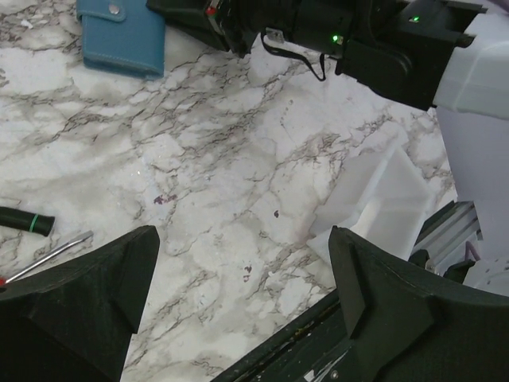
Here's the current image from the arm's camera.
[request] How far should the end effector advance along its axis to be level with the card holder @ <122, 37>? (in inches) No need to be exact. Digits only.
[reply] 9
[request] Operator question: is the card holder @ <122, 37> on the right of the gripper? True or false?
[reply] false
